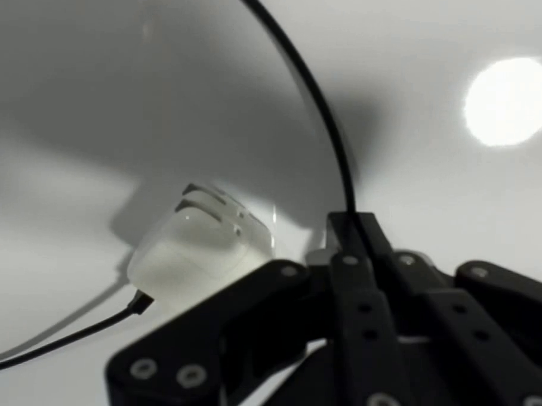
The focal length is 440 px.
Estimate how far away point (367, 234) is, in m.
0.15
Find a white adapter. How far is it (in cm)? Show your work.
Pixel: (211, 244)
Endpoints: (162, 302), (243, 206)
Size in the image = √((243 − 162)² + (302 − 206)²) = 126 px
True size ≈ 5.0 cm
Distance = focal length × true size / size in the image = 440 × 5.0 / 126 = 17.5 cm
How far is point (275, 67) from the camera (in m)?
0.16
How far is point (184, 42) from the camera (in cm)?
15.9
